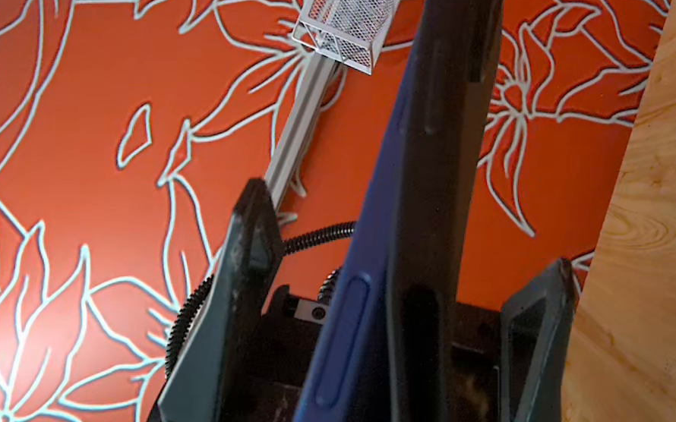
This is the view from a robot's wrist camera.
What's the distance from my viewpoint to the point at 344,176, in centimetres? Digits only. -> 71.9
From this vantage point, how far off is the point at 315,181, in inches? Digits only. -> 28.5
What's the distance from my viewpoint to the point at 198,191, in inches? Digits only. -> 29.1
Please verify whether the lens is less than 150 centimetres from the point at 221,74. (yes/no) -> Yes.
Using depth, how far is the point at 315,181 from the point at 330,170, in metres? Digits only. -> 0.024
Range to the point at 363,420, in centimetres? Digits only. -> 7.6
